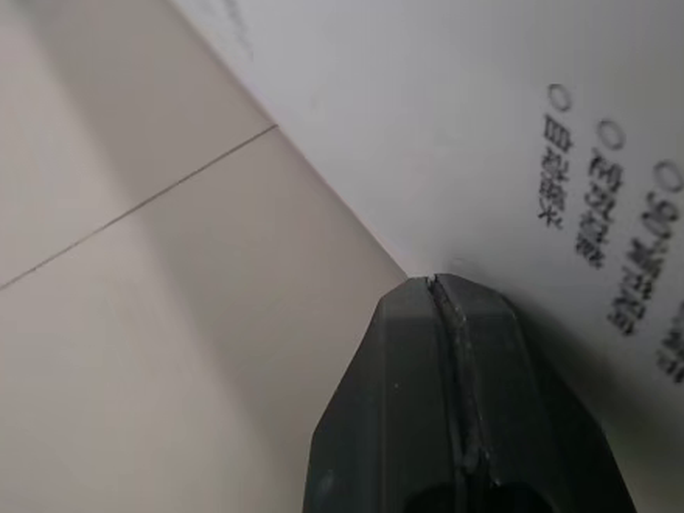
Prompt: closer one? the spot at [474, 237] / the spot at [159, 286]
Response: The spot at [474, 237].

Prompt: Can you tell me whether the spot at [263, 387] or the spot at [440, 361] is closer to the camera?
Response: The spot at [440, 361].

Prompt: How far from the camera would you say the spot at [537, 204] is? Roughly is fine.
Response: 0.06 meters.

